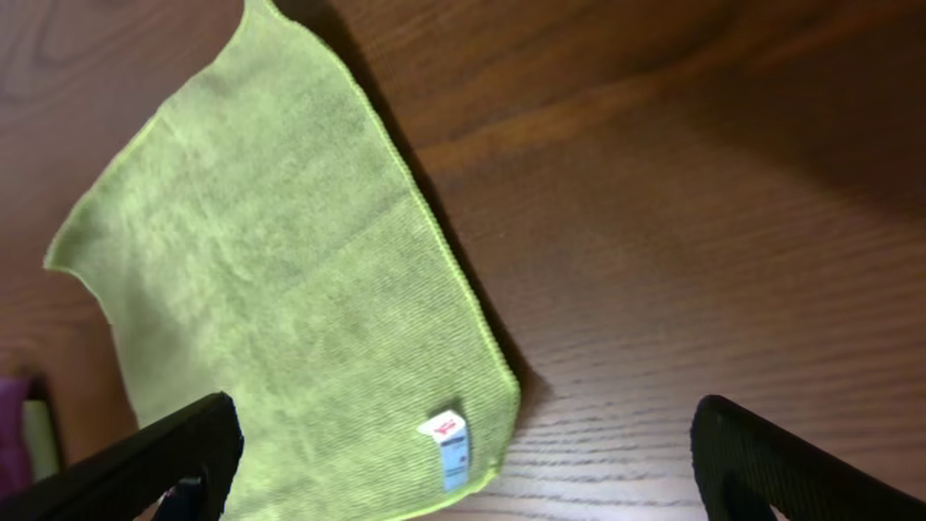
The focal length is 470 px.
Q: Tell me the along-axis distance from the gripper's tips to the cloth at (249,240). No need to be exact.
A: Looks like 20 cm.
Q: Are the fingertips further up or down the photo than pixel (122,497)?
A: In the photo, the fingertips appear further up.
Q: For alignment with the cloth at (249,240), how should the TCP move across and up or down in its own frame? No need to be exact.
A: It's 13 cm to the left and 4 cm down in the gripper's frame.
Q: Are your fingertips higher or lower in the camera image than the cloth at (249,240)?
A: The fingertips are lower in the camera image.
